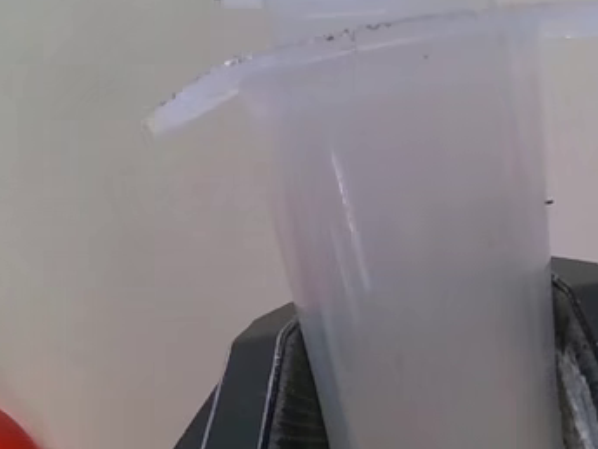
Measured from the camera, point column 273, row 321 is 84 mm away.
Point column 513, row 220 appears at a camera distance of 73 mm.
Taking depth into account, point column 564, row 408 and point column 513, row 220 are 23 mm apart.
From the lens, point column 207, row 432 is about 68 mm away.
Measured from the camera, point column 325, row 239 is 76 mm away.
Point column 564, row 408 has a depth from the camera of 76 mm.
